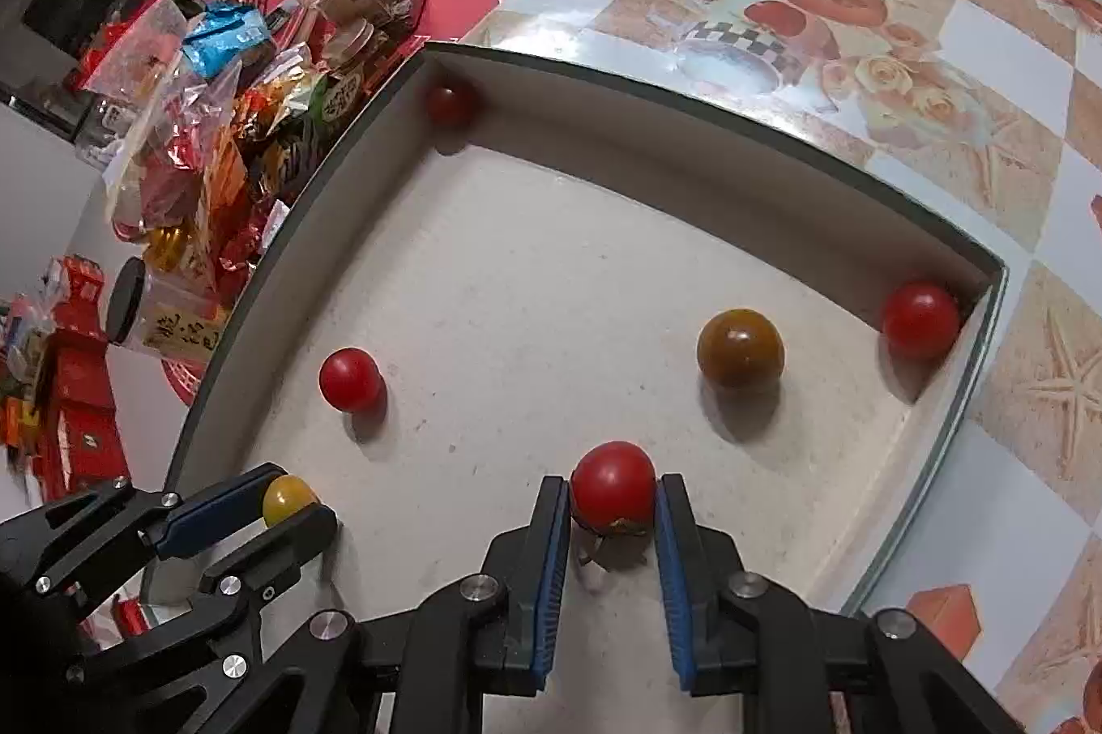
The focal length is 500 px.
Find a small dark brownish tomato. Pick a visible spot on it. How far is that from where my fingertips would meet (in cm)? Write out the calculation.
Where the fingertips would meet: pixel (612, 505), depth ≈ 12.9 cm
Small dark brownish tomato: pixel (740, 346), depth ≈ 11.5 cm
Ahead = object depth - fingertip depth = 11.5 - 12.9 = -1.4 cm
Right of the fingertips ≈ 3.0 cm
Down from the fingertips ≈ -4.2 cm
Total distance = √(ahead² + right² + down²) = √((-1.4)² + 3.0² + (-4.2)²) = 5.3 cm
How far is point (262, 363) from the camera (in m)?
0.169
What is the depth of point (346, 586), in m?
0.146
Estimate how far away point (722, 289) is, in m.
0.140
